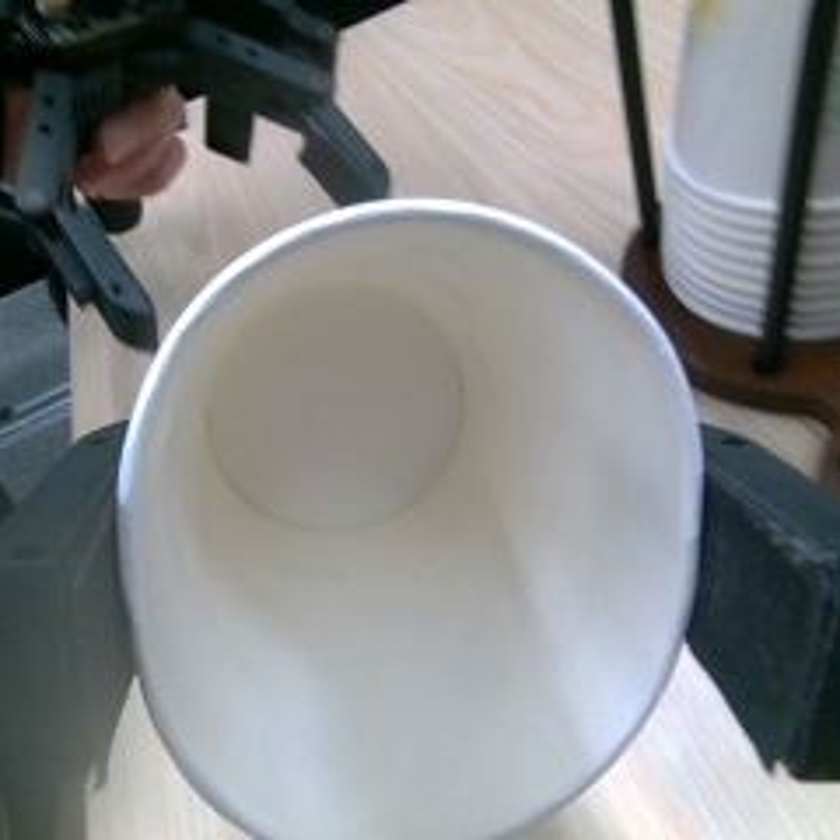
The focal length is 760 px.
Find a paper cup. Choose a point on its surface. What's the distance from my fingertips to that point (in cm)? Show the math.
Where the fingertips would meet: at (401, 463), depth ≈ 11.2 cm
Paper cup: at (407, 526), depth ≈ 14.7 cm
Ahead = object depth - fingertip depth = 14.7 - 11.2 = 3.5 cm
Right of the fingertips ≈ 0.4 cm
Down from the fingertips ≈ 1.4 cm
Total distance = √(ahead² + right² + down²) = √(3.5² + 0.4² + 1.4²) = 3.8 cm
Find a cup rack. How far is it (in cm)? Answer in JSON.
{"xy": [827, 351], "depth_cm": 20.6}
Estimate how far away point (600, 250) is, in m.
0.276
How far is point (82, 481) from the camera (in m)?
0.080
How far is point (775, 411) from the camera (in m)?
0.210
